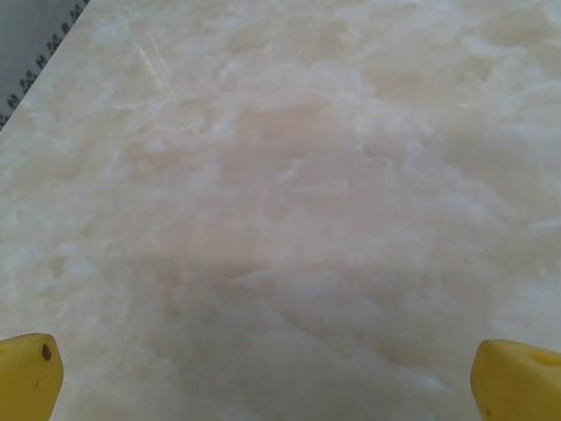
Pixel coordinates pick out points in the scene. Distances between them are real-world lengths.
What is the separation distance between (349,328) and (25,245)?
0.619ft

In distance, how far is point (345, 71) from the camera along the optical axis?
0.851ft

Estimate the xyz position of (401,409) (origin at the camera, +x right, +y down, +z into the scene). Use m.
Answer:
(0.044, 0.072, 0.152)

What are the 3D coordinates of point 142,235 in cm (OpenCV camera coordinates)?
(-7.4, 1.3, 22.0)

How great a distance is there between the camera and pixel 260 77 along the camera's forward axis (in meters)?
0.273

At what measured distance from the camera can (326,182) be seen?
0.215 m

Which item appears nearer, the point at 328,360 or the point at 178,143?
the point at 328,360

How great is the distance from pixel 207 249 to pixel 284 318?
0.054m

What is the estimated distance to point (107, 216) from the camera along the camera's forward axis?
0.233 metres

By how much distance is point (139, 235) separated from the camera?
0.221m

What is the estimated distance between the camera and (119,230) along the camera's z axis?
8.90 inches

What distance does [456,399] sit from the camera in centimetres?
15.0

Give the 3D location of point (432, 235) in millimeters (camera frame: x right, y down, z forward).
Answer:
(67, 11, 187)

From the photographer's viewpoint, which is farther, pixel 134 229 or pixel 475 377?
pixel 134 229

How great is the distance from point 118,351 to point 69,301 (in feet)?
0.141

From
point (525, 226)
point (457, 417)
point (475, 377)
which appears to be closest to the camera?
point (475, 377)

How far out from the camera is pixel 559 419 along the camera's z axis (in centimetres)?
7.0

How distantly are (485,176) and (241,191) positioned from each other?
11.9cm

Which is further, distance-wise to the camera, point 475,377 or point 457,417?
point 457,417

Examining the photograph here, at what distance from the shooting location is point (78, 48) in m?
0.346

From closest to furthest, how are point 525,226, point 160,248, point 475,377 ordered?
point 475,377, point 525,226, point 160,248

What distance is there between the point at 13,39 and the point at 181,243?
318 millimetres

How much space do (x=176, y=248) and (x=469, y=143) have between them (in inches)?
6.16
